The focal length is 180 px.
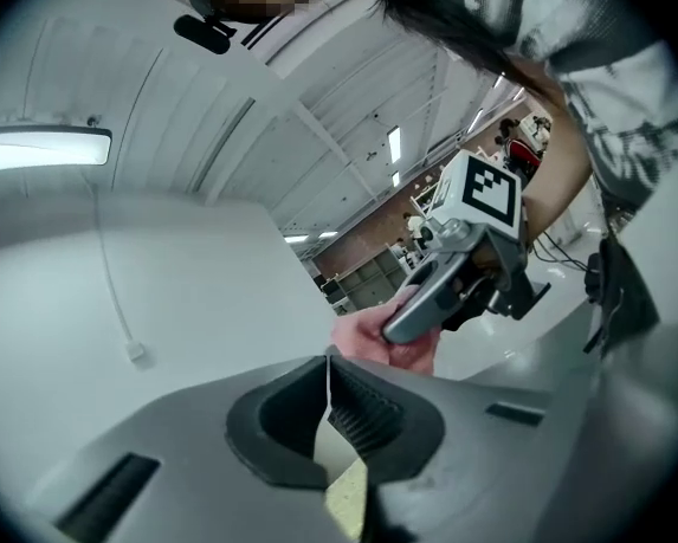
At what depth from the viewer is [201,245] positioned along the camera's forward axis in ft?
4.06

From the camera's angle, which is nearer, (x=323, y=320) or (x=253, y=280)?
(x=253, y=280)

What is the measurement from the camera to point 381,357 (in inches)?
6.68

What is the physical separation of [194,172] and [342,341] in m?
1.96

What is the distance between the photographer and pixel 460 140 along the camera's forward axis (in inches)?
150.13

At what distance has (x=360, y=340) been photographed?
17.0cm

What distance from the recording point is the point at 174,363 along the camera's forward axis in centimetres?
69.4

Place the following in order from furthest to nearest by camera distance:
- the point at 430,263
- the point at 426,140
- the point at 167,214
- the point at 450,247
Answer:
the point at 426,140 → the point at 167,214 → the point at 430,263 → the point at 450,247

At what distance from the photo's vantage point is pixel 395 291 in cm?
230.2

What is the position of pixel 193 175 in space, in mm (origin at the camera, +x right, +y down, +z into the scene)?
(-1356, -905, 1238)

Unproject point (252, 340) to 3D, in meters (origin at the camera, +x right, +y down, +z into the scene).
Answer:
(-0.644, 0.526, 1.214)

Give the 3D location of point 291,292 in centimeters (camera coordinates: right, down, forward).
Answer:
(-51.9, 23.8, 191.3)

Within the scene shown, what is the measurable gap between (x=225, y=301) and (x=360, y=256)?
3.69 metres

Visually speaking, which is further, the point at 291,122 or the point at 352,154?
the point at 352,154

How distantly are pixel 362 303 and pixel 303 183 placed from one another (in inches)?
81.21

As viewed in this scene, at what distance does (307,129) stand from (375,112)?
109.9 cm

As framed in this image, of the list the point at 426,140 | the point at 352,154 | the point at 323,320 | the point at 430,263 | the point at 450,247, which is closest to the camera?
the point at 450,247

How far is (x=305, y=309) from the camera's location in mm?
1952

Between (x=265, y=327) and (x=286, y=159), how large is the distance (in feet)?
6.49

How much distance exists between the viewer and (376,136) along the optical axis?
2.41 metres

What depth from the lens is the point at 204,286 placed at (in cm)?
109.7

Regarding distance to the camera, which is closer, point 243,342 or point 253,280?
point 243,342

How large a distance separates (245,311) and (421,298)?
4.716ft
